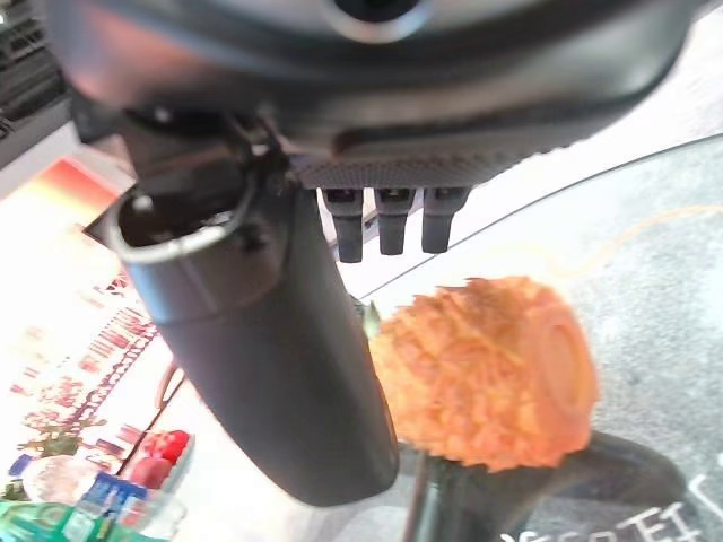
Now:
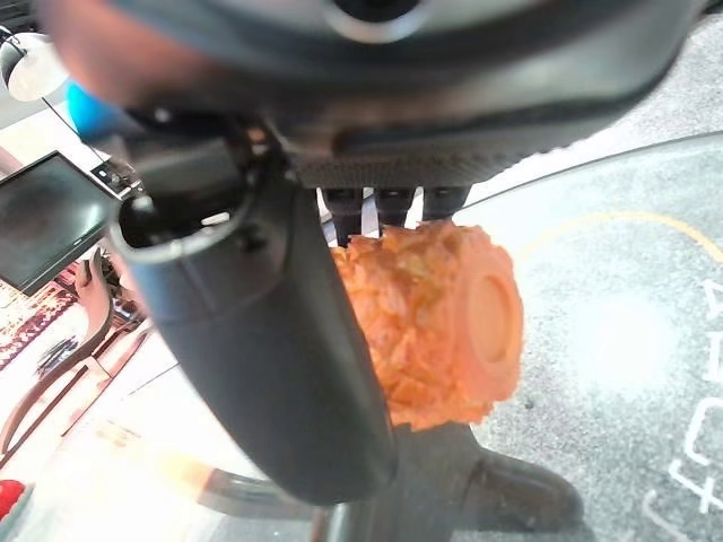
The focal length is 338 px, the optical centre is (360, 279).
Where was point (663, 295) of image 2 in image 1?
out of view
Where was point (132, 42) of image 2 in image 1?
on the gripper
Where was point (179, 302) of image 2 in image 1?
on the gripper
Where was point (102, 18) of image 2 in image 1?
on the gripper
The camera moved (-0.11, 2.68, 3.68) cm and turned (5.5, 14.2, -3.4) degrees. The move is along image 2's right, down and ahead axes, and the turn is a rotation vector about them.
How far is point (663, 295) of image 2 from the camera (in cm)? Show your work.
Same point in image 1: out of view, so can't triangulate
Depth by eye ~ 11.2 cm
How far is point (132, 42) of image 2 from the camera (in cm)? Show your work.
Same point in image 1: it moves with the camera, so can't triangulate
Depth by eye ~ 3.9 cm
